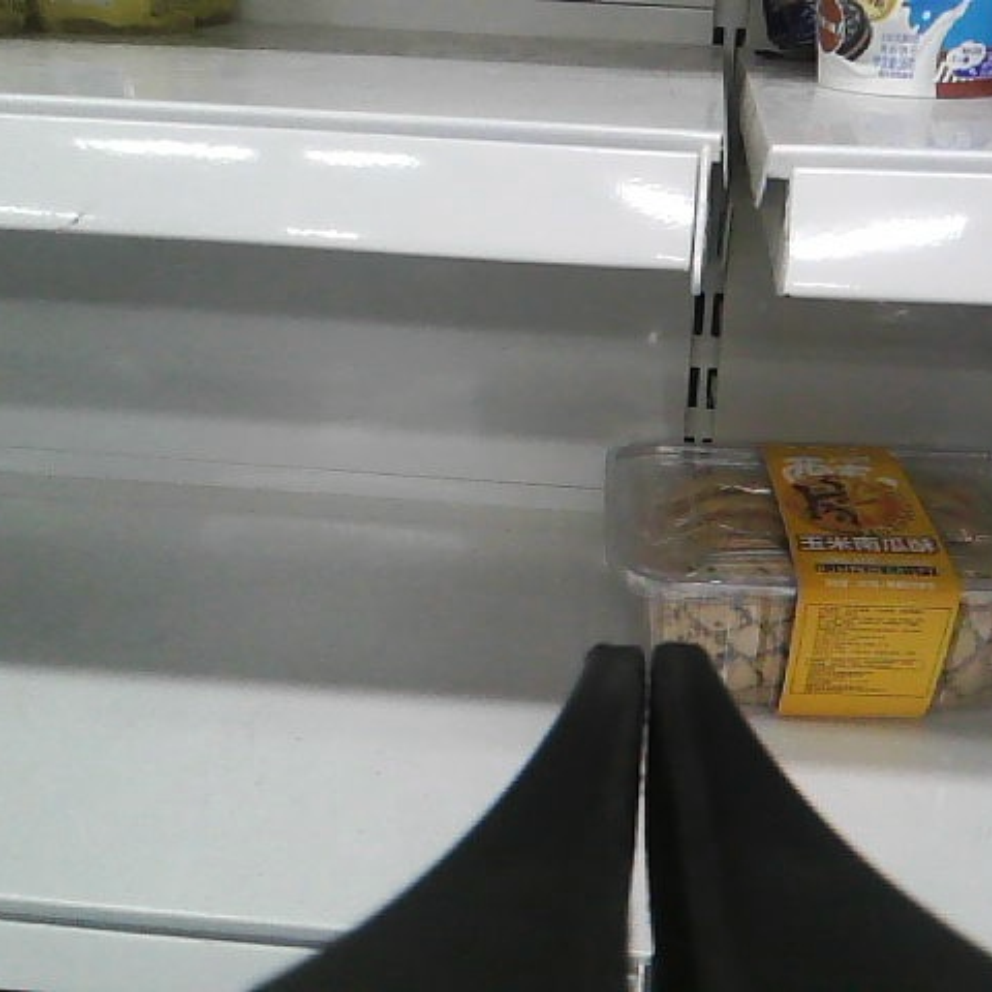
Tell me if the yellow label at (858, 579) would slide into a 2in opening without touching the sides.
no

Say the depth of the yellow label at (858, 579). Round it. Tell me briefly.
The camera is separated from the yellow label at (858, 579) by 45cm.

